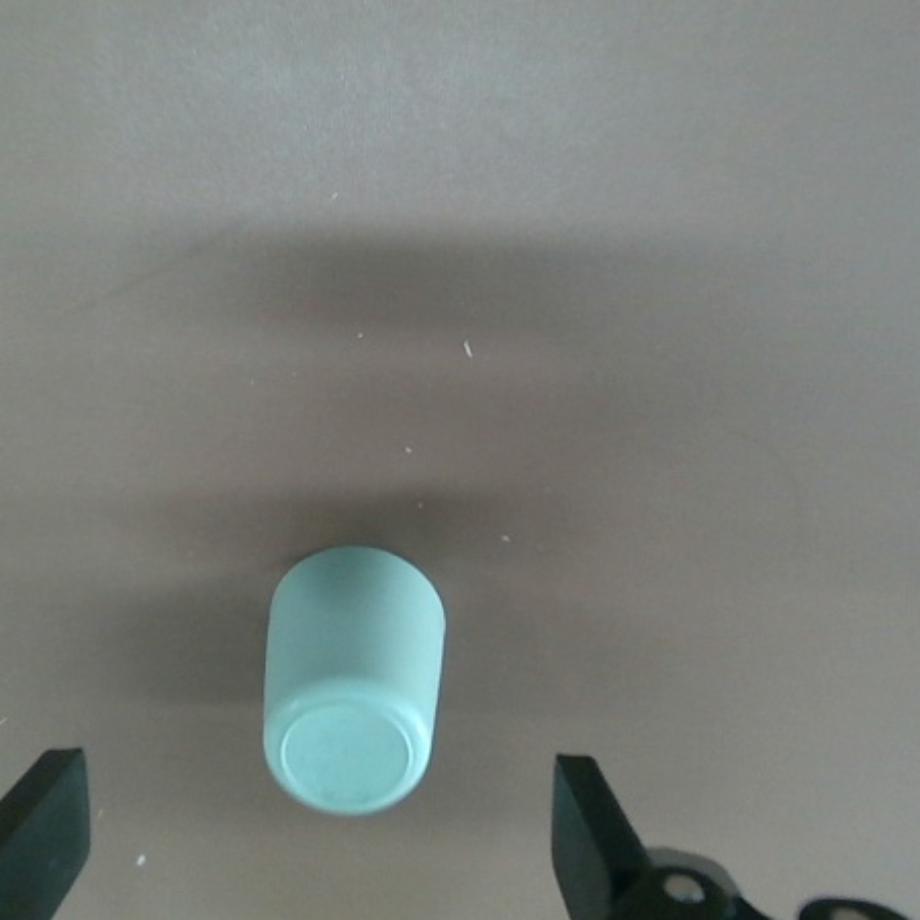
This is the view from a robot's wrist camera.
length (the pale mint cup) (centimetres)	10
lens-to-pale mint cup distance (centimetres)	26
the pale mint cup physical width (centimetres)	6
